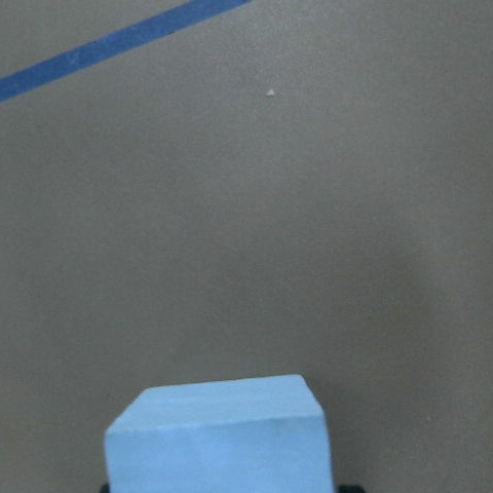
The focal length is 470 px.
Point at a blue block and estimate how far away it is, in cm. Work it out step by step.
Location: (250, 435)
Edge pixels: (106, 433), (327, 433)
Size in the image = 327 − 106 = 221 px
True size ≈ 5.7 cm
Depth = focal length × true size / size in the image = 470 × 5.7 / 221 = 12.1 cm
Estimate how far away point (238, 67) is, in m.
0.192
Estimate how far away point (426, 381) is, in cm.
17.3
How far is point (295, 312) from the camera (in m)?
0.181
